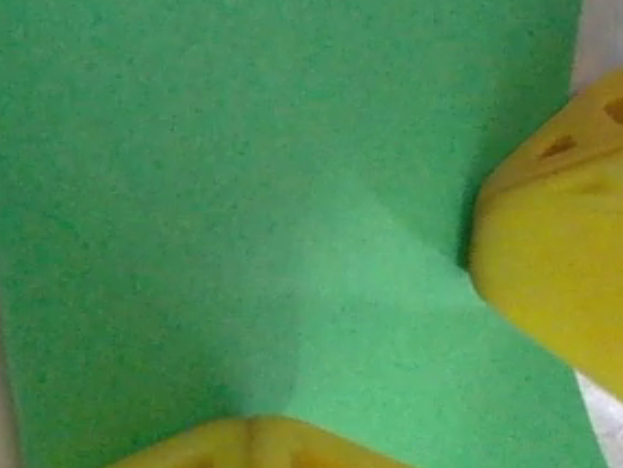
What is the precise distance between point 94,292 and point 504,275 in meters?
0.06

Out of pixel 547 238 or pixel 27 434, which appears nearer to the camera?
pixel 27 434

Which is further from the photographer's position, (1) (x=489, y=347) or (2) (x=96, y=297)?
(1) (x=489, y=347)

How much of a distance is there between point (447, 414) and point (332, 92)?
0.06 metres

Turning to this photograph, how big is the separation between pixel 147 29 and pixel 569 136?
0.07m

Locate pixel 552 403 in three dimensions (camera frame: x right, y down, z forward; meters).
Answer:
(0.042, 0.029, 0.157)

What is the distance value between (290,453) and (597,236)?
4.6 cm

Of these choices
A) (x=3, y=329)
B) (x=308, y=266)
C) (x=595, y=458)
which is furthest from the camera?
(x=595, y=458)

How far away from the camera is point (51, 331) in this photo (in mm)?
71

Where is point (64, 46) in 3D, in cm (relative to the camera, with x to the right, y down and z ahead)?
(-1.9, -1.4, 6.2)

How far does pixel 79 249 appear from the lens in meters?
0.07

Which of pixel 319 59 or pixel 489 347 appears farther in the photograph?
pixel 489 347

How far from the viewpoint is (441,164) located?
10.8cm

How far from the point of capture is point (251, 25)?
0.08 meters

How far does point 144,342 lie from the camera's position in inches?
3.11

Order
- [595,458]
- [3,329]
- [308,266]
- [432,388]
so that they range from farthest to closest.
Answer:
[595,458]
[432,388]
[308,266]
[3,329]

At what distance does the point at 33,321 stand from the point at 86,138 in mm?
16

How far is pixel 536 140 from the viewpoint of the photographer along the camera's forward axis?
0.12 meters

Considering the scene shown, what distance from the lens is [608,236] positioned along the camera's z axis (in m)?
0.10

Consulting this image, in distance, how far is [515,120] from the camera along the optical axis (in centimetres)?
11.9

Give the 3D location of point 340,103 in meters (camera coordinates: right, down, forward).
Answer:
(0.003, -0.014, 0.089)

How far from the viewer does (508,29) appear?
0.11 meters
